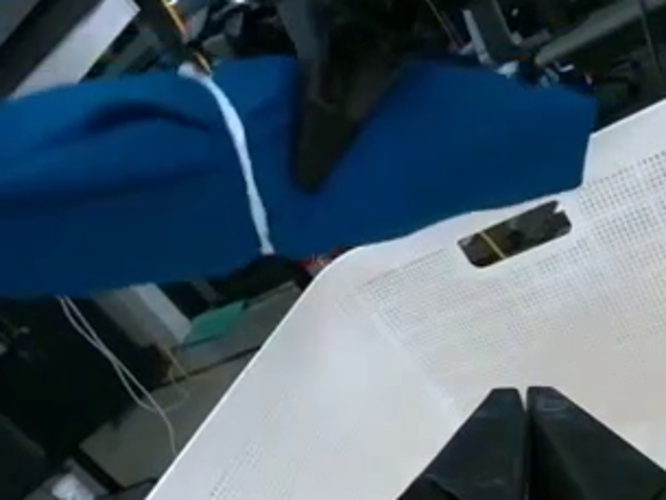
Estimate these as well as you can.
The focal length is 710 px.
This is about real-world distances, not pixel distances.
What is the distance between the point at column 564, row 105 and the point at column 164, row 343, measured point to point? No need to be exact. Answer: 177 inches.
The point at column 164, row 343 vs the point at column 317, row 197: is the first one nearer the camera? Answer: No.
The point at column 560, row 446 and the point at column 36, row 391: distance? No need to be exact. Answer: 154 inches.
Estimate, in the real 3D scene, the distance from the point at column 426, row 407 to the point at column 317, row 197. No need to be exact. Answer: 11 inches.
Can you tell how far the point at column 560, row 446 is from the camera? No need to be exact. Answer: 3 inches.
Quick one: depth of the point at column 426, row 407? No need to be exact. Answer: 21 inches.
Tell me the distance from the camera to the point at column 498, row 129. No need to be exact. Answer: 12 inches.
